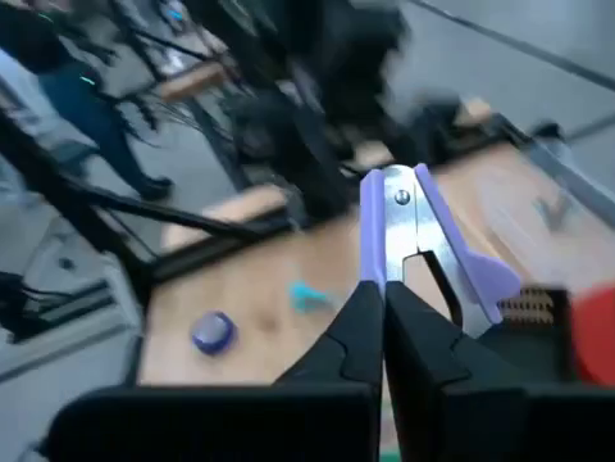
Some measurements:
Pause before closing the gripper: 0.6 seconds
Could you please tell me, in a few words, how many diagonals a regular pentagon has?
Five diagonals
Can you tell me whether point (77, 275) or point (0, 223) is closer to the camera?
Between point (77, 275) and point (0, 223), the lens is nearest to point (77, 275).
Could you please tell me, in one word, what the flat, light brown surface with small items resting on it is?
Table
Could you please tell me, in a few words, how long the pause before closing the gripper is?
0.6 seconds
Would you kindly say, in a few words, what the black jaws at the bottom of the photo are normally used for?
Gripping and holding objects
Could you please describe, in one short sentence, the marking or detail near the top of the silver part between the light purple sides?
There is a small round rivet-like spot on the smooth metal.
